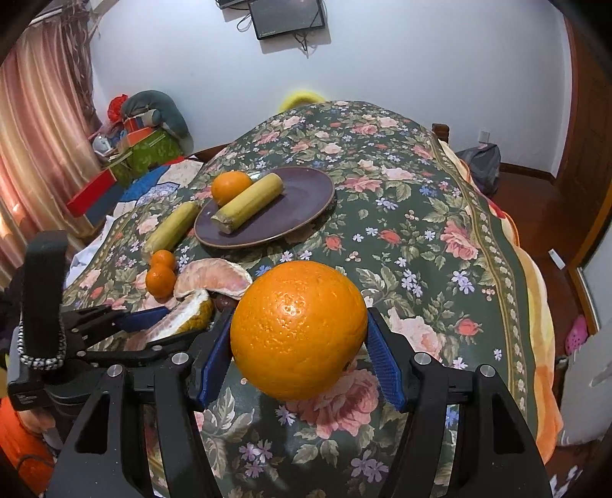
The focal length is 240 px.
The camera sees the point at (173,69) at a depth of 109.5 centimetres.
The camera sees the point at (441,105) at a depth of 107.0 centimetres.
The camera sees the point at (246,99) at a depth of 127.6 centimetres.
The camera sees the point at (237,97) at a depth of 126.8 centimetres.
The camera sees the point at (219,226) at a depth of 27.6 centimetres.
